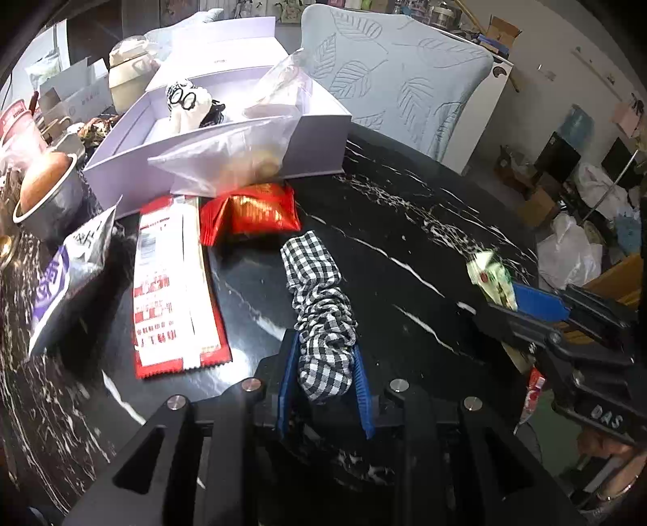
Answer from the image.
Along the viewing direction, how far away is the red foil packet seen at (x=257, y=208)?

0.139 metres.

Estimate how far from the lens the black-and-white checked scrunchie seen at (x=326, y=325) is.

About 0.106 metres from the camera.

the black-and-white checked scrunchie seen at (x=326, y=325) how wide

That'd be about 0.026 metres.

